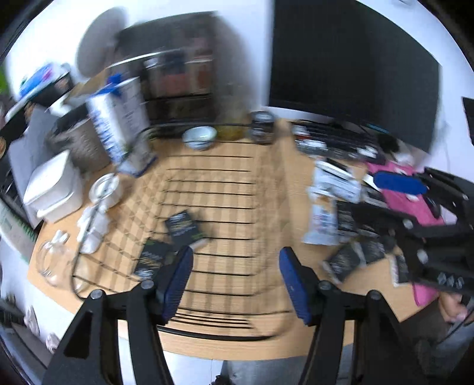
### If the dark jar were pushed sideways until it fit snugly against the black monitor, which way would it travel in the photo, right or left?
Right.

### To hold on to the black monitor for as long as possible while panning, which way should the camera go, left or right?
Right.

